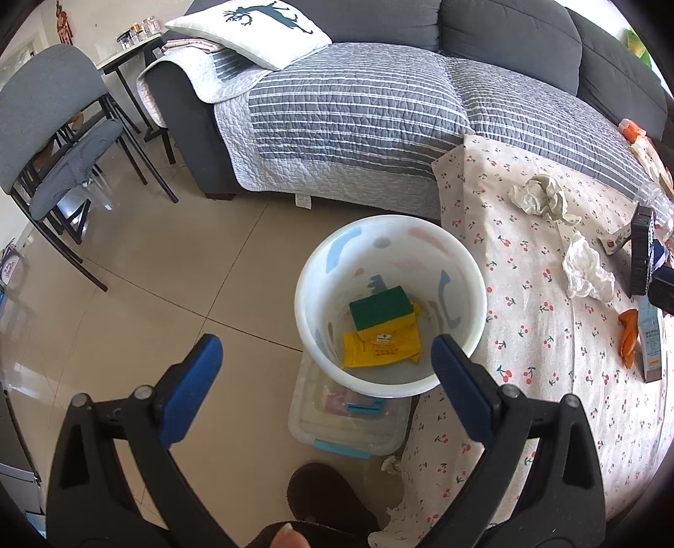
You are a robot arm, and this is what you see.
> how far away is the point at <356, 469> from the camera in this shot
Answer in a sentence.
From the lens, the point at <356, 469> is about 378 mm away.
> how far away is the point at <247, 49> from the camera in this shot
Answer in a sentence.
From the lens, the point at <247, 49> is about 418 mm away.
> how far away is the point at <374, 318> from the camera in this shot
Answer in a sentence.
From the lens, the point at <374, 318> is about 363 mm away.
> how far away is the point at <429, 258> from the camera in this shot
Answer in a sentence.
From the lens, the point at <429, 258> is about 296 mm away.
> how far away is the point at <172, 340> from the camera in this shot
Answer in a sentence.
From the lens, the point at <172, 340> is about 567 mm away.
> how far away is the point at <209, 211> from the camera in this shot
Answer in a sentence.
From the lens, the point at <209, 211> is about 810 mm away.
